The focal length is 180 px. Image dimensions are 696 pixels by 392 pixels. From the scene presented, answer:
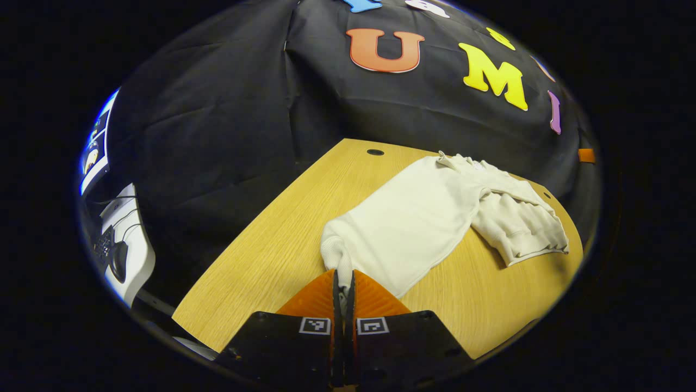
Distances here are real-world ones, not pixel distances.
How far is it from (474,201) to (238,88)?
75.4cm

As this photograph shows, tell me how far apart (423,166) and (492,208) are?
19.5 cm

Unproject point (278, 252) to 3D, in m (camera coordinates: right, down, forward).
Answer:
(-0.077, 0.067, 0.177)

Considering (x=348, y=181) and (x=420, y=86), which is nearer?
(x=348, y=181)

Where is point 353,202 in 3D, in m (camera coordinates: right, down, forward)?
(0.011, 0.004, 0.268)

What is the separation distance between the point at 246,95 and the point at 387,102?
1.668 feet

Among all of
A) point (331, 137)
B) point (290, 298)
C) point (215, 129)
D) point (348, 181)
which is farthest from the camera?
point (331, 137)

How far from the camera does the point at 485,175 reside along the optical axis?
1.277 feet

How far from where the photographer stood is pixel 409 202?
0.26 metres

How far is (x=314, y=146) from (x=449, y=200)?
592 mm

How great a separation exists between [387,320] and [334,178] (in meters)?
0.30

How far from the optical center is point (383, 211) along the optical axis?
0.24 metres

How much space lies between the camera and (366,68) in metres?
0.46

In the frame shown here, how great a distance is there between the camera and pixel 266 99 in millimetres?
495

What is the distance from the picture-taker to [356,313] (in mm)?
77

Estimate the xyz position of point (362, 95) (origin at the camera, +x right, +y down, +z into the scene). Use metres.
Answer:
(0.057, -0.433, 0.525)

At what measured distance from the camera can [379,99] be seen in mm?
524

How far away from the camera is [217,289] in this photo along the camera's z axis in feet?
0.39

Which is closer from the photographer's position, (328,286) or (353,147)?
(328,286)

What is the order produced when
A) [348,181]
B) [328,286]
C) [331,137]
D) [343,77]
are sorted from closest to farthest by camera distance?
[328,286] → [348,181] → [343,77] → [331,137]

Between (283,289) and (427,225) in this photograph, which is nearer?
(283,289)

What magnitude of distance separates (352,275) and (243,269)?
4.70 inches

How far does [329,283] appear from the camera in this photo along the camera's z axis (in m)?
0.11
